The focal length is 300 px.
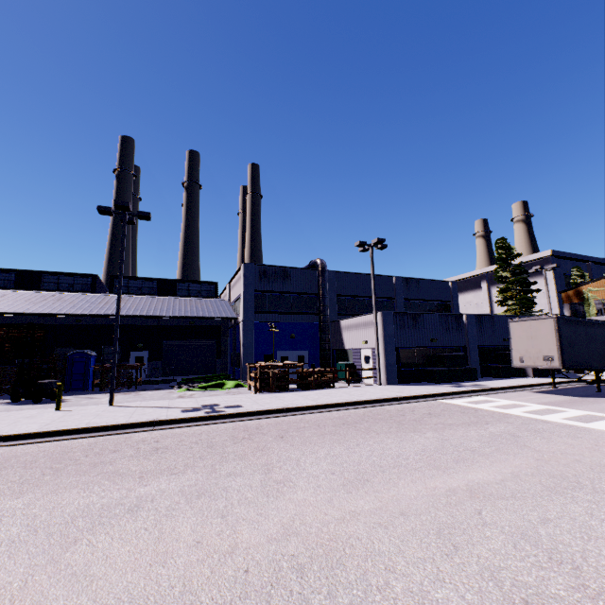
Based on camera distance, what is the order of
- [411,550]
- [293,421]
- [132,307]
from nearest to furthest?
1. [411,550]
2. [293,421]
3. [132,307]

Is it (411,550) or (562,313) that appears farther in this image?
(562,313)

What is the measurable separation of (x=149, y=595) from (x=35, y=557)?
2.00 m

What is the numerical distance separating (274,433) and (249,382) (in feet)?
34.5

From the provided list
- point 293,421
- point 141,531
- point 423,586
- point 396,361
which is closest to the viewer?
point 423,586

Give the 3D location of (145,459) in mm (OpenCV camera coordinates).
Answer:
(-4012, 4012, 7711)

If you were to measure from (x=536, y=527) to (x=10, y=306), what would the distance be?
30.2 m

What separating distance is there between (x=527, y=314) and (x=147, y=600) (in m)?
36.5

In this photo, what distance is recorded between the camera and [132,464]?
7.40m

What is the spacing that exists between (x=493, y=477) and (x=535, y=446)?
294cm

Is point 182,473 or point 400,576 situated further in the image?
point 182,473

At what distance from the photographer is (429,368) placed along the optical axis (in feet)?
70.5

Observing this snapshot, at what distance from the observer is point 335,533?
442cm

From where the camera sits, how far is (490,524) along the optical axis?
4562mm

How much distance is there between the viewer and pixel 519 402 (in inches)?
569

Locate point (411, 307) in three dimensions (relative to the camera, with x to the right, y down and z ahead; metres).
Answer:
(11.79, 0.56, 32.66)

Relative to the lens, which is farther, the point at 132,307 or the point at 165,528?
the point at 132,307

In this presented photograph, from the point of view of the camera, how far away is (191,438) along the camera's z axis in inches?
378

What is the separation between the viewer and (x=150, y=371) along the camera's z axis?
2867 centimetres

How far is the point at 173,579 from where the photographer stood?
360cm

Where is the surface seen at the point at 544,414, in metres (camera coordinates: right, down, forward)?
(9.42, 4.35, 11.75)

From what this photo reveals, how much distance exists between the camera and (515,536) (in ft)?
14.0

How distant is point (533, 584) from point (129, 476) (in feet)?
23.7
